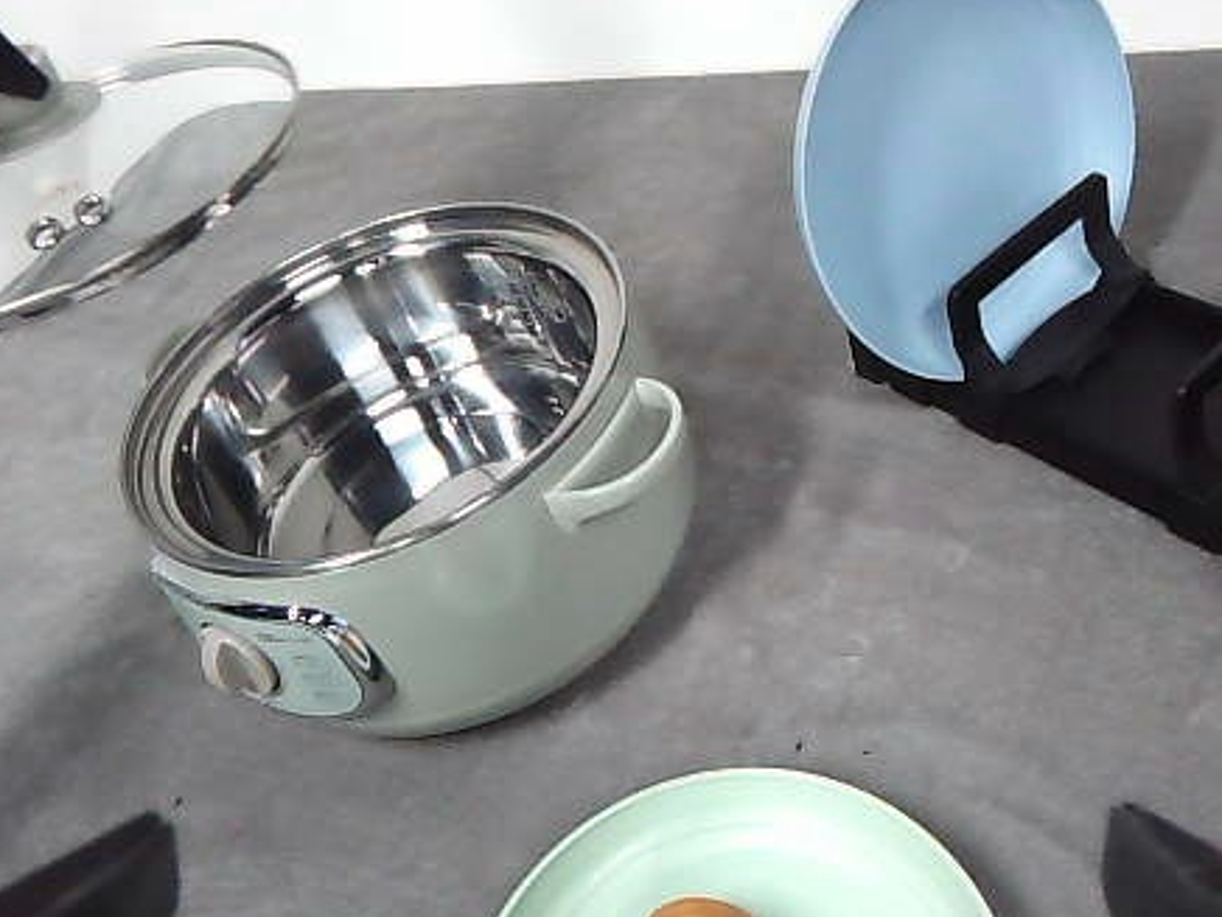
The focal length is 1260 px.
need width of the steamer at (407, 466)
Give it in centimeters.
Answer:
21.9
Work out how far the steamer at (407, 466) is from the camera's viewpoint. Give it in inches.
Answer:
25.8
